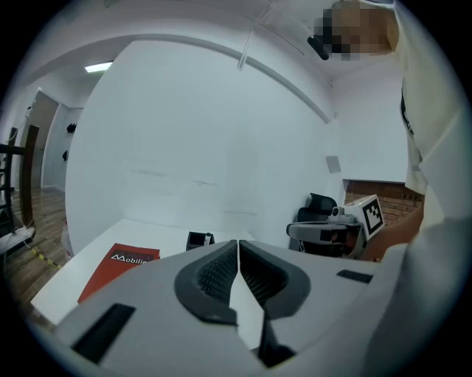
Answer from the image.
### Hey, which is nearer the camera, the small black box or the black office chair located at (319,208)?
Comparing the small black box and the black office chair located at (319,208), the smaller distance from the camera belongs to the small black box.

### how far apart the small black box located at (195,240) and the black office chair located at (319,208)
A string stretched from the small black box located at (195,240) to the black office chair located at (319,208) would measure 109.9 cm.

